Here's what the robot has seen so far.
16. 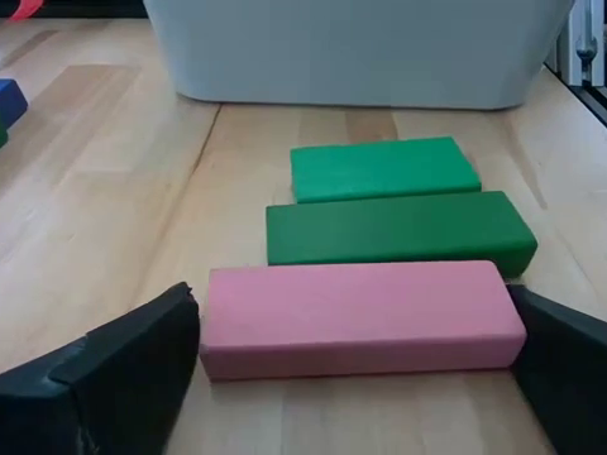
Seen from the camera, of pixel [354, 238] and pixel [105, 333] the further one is pixel [354, 238].
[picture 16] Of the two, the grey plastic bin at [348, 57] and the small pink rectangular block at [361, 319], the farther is the grey plastic bin.
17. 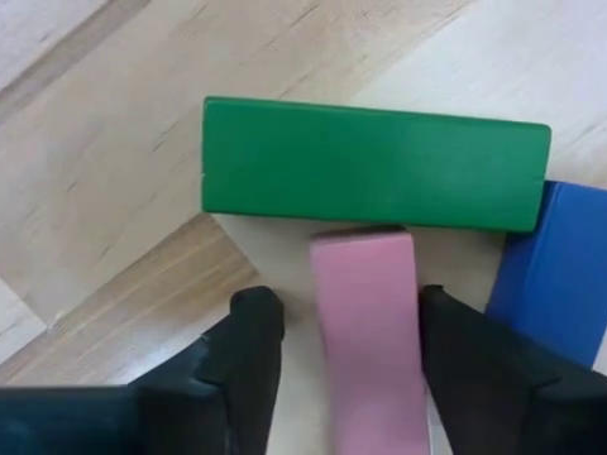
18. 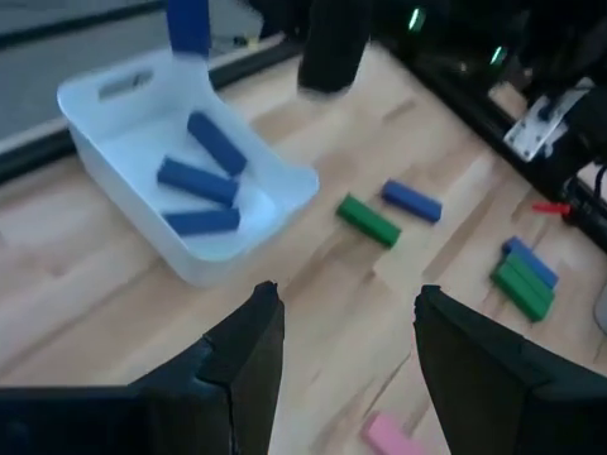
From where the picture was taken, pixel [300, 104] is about twenty-one inches away.
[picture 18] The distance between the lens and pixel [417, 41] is nine inches.
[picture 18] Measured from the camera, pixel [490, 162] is twenty-three inches away.
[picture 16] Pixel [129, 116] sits eight inches from the camera.
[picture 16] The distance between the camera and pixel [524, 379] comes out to four inches.
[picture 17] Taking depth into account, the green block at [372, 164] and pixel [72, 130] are three inches apart.
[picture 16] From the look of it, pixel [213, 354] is four inches from the camera.
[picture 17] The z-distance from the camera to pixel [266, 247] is four inches.
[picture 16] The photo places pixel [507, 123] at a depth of seven inches.
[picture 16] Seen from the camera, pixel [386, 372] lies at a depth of four inches.
